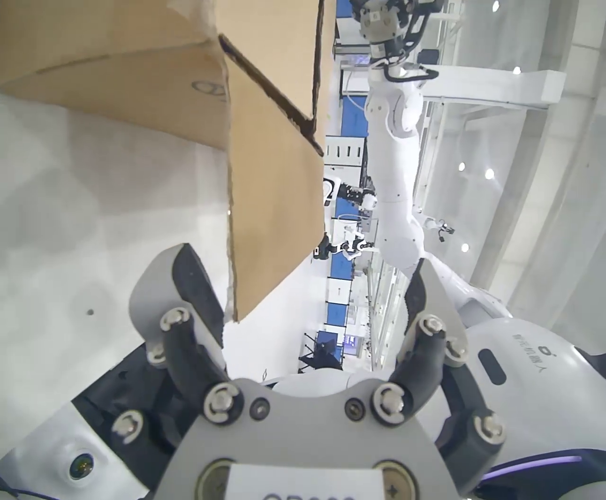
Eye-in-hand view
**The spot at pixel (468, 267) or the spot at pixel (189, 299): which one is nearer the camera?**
Going with the spot at pixel (189, 299).

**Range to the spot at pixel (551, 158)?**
I'd estimate 3.95 m.

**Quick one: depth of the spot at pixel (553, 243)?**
About 4.04 m from the camera.

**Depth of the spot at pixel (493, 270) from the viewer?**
Roughly 5.13 m.

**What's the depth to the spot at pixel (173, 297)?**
About 0.08 m.

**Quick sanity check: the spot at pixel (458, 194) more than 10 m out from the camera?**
no

